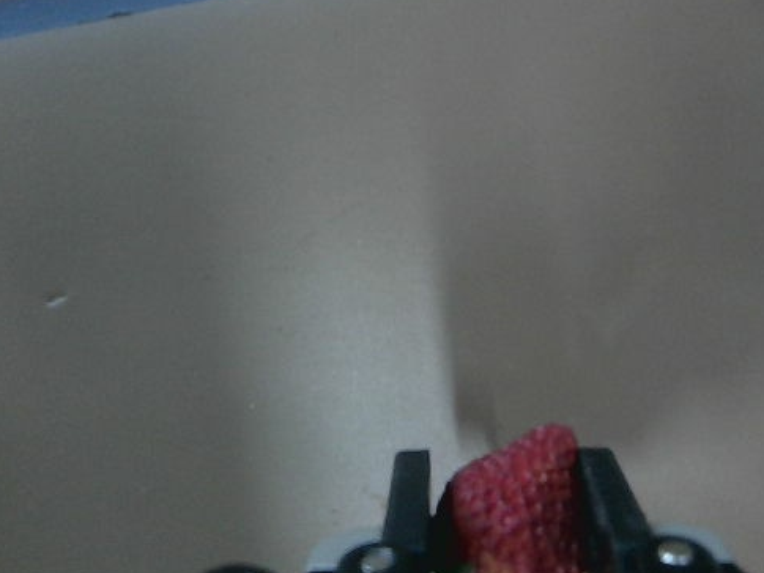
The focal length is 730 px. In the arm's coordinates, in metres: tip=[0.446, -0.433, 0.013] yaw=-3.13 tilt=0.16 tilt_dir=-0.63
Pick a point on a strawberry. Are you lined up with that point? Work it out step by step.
Strawberry: at (517, 517)
Going straight down, the gripper lands at: (503, 495)
Offset right in the picture ≈ 0.004 m
Offset up in the picture ≈ 0.006 m, ignoring height (the point only appears below the landing spot because of the viewpoint)
Picture right, in the arm's axes = (cos(yaw), sin(yaw)) = (cos(-3.13), sin(-3.13)) = (-1.000, -0.012)
Picture up, in the arm's axes = (-sin(yaw), cos(yaw)) = (0.012, -1.000)
Move = offset right × picture right + offset up × picture up = 0.004 × (-1.000, -0.012) + 0.006 × (0.012, -1.000) = (-0.004, -0.006) m
Target = tip + move = (0.446, -0.433) + (-0.004, -0.006) = (0.442, -0.439) m
Distance to move = √((-0.004)² + (-0.006)²) = 0.007 m
Lined up (within 0.02 m)? 0.007 < 0.02, so yes
